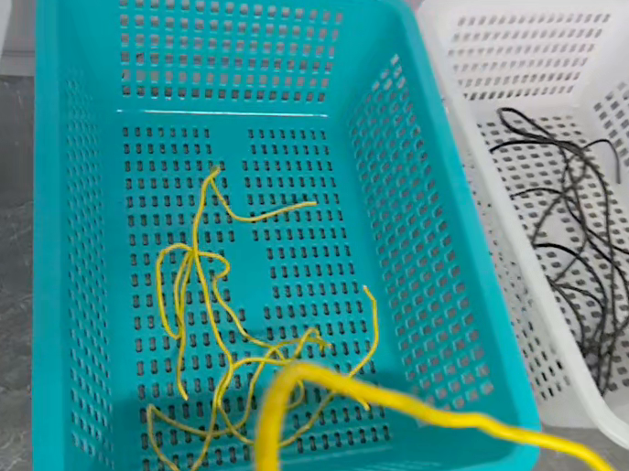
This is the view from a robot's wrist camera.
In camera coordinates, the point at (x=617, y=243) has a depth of 22.0 in.
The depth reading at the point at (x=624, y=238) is 22.2 in.
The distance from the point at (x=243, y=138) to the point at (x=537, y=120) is 11.6 in.
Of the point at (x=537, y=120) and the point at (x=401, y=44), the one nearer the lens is the point at (x=401, y=44).
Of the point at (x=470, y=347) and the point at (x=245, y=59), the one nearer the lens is the point at (x=470, y=347).
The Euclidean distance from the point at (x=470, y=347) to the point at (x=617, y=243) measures 10.3 in.
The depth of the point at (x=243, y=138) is 20.2 in.
